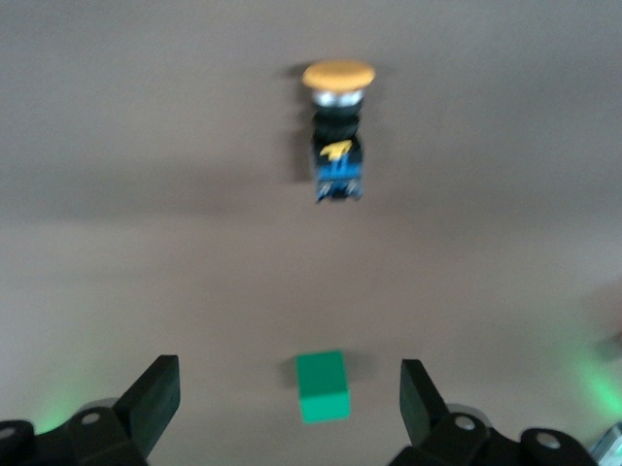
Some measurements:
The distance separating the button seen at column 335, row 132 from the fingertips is 14 cm.
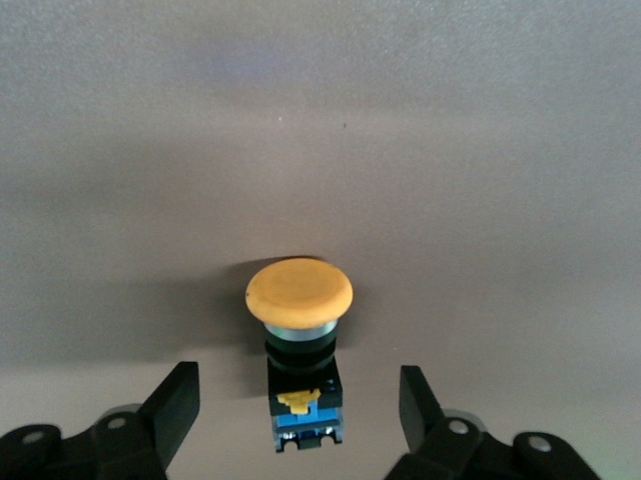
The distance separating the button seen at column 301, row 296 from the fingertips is 5 cm.
